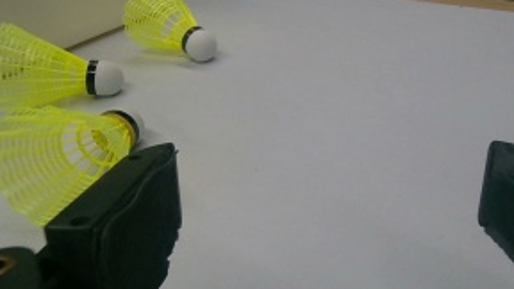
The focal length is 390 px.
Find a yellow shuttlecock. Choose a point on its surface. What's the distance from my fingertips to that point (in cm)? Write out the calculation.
Where the fingertips would meet: at (328, 159), depth ≈ 11.2 cm
Yellow shuttlecock: at (159, 22), depth ≈ 33.6 cm
Forward = object depth - fingertip depth = 33.6 - 11.2 = 22.4 cm
Right of the fingertips ≈ -12.9 cm
Down from the fingertips ≈ -10.6 cm
Total distance = sqrt(forward^2 + right^2 + down^2) = sqrt(22.4^2 + (-12.9)^2 + (-10.6)^2) = 27.9 cm
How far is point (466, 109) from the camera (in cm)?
25.6
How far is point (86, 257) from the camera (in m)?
0.060
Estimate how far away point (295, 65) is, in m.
0.323
